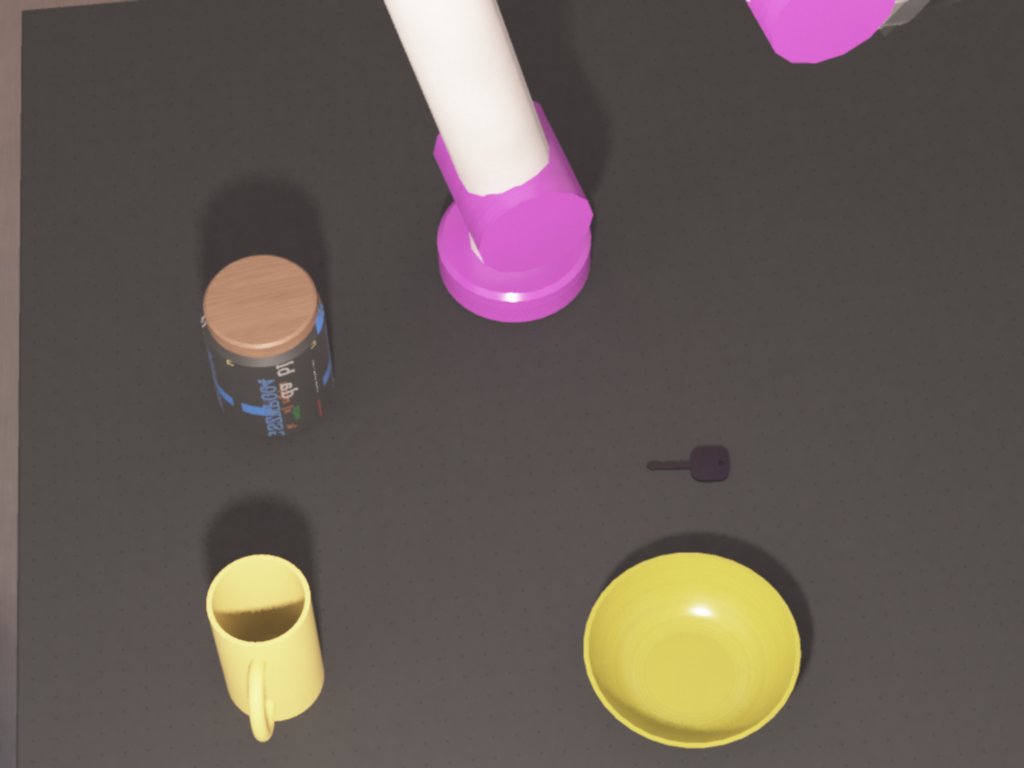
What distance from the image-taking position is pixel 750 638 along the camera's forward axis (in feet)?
5.51

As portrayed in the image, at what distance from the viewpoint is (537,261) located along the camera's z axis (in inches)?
70.39

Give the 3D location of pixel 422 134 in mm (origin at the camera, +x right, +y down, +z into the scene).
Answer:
(-70, -194, 1931)

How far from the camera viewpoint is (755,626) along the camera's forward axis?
167.7 cm

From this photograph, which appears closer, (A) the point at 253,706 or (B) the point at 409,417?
(A) the point at 253,706

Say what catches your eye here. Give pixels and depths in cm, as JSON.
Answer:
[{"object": "jar", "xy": [267, 345], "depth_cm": 168.8}, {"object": "key", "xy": [701, 464], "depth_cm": 176.2}]

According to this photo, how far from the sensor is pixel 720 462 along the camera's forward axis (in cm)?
176.6

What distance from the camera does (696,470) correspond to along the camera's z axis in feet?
5.77

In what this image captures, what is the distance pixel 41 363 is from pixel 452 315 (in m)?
0.30

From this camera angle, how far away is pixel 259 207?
189.6 centimetres

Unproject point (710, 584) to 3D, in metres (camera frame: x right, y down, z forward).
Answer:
(0.135, 0.136, 1.688)

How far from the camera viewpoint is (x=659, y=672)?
1.67m

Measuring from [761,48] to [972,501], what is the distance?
435 mm

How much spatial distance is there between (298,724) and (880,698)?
0.39 meters

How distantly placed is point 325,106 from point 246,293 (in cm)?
28.6

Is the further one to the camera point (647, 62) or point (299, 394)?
point (647, 62)

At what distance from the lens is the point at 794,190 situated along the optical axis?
6.218 feet

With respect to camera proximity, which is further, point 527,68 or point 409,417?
point 527,68
